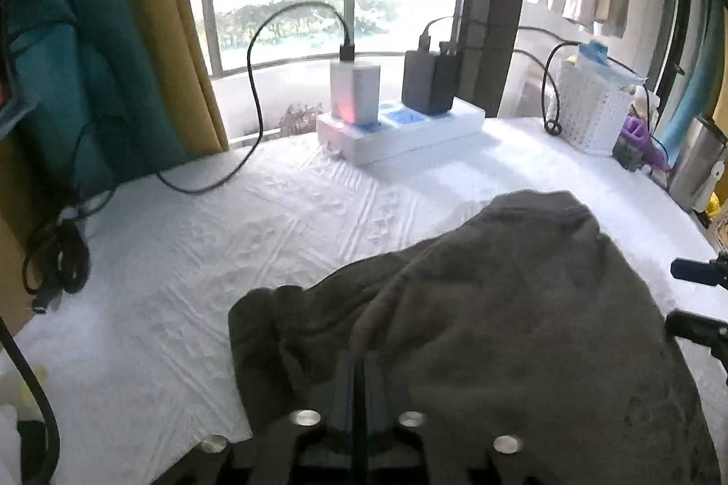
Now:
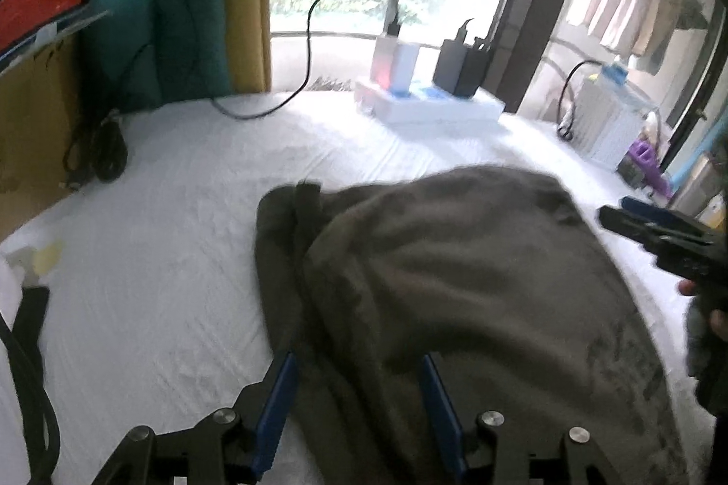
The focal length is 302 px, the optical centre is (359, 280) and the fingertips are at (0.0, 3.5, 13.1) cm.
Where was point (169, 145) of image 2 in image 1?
[125, 242]
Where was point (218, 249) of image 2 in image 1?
[193, 374]
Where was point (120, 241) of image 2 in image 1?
[98, 369]
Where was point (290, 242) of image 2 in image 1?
[279, 363]
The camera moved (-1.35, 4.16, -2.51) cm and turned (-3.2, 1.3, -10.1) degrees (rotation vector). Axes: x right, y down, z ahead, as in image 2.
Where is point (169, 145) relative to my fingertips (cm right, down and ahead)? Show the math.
Match in image 1: (125, 242)
Lens distortion: too large to triangulate
Depth by eye ~ 20.2 cm
Right of the camera ~ -16.3 cm
Down from the camera ~ -11.6 cm
Offset = (right, down, depth) - fingertips = (-16.3, -11.6, 20.2) - (0.0, 3.5, 13.1) = (-16.3, -15.1, 7.1) cm
Between the fingers? no
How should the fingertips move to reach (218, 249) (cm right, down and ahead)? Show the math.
Match in image 1: (193, 374)
Lens distortion: too large to triangulate
Depth by eye ~ 15.4 cm
Right of the camera ~ -7.8 cm
Down from the camera ~ -1.8 cm
Offset = (right, down, depth) - fingertips = (-7.8, -1.8, 15.4) - (0.0, 3.5, 13.1) = (-7.8, -5.3, 2.3) cm
Between the fingers? no
